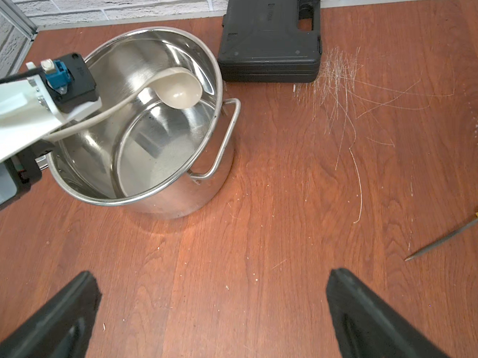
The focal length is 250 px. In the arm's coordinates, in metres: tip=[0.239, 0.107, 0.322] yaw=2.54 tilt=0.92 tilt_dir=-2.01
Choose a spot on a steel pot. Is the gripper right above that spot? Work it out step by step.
Steel pot: at (180, 203)
Spot straight below the gripper: (257, 275)
Gap right in the picture ≈ -0.099 m
Gap up in the picture ≈ 0.085 m
Picture right, in the arm's axes = (cos(yaw), sin(yaw)) = (cos(2.54), sin(2.54)) = (-0.824, 0.566)
Picture up, in the arm's axes = (-sin(yaw), cos(yaw)) = (-0.566, -0.824)
Move = gap right × picture right + gap up × picture up = -0.099 × (-0.824, 0.566) + 0.085 × (-0.566, -0.824) = (0.033, -0.126) m
Goal = tip + move = (0.239, 0.107) + (0.033, -0.126) = (0.272, -0.019) m
Distance to move = √(0.033² + (-0.126)²) = 0.130 m
Lined up (within 0.02 m)? 0.130 ≥ 0.02, so no
